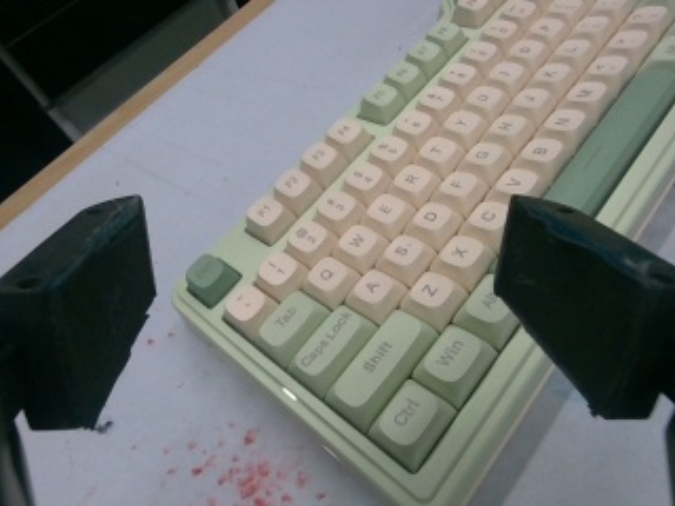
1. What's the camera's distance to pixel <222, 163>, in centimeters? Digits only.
31.1
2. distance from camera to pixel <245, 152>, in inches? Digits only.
12.2
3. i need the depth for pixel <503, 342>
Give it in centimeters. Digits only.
15.1
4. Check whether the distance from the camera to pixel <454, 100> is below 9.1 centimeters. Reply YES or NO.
NO
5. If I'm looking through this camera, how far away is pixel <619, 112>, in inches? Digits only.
7.4
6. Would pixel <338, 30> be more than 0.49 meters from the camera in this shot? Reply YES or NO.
NO
